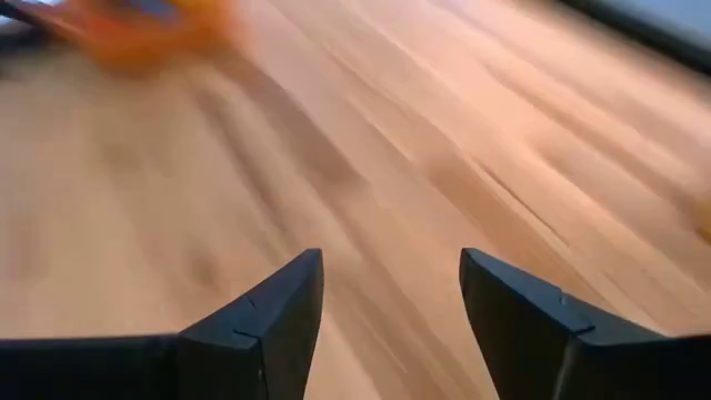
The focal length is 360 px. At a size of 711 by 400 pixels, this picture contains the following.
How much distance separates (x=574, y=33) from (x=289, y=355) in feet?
1.391

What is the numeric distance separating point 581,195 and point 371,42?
25.4cm

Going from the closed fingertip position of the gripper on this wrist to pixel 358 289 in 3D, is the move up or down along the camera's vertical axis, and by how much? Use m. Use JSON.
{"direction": "down", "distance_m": 0.045}

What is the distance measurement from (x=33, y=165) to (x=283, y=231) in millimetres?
268

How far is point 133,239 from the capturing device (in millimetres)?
298

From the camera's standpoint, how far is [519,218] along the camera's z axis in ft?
0.912

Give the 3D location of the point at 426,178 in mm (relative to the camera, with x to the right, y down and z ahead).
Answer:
(53, -19, 302)

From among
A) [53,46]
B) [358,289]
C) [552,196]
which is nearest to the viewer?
[358,289]

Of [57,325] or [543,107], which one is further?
[543,107]

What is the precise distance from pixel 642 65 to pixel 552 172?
15.9 centimetres

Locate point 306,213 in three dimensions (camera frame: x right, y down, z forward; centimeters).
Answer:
(-4.6, 1.0, 29.5)

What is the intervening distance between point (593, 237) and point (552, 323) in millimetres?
245

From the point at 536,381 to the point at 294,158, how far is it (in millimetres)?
280

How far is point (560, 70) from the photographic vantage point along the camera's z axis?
0.344 meters

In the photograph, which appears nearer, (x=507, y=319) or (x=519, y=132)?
(x=507, y=319)

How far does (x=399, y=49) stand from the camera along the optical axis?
0.376 m

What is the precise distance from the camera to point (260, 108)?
35.4 centimetres

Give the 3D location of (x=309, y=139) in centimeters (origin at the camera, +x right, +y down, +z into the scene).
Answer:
(-4.9, -5.7, 33.1)

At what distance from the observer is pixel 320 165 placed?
317 millimetres

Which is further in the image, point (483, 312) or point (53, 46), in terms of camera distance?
point (53, 46)

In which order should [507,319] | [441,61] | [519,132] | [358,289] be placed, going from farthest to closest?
[441,61]
[519,132]
[358,289]
[507,319]

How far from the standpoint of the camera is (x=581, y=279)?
0.252 m

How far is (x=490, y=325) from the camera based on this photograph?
8.6 centimetres

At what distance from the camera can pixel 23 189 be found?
332mm

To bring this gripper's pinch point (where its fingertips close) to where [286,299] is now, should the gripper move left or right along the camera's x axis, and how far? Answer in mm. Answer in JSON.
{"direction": "left", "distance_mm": 26}

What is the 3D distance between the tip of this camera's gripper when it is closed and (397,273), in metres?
0.161

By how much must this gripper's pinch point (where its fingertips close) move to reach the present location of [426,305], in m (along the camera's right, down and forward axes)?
(0.034, 0.054, 0.144)
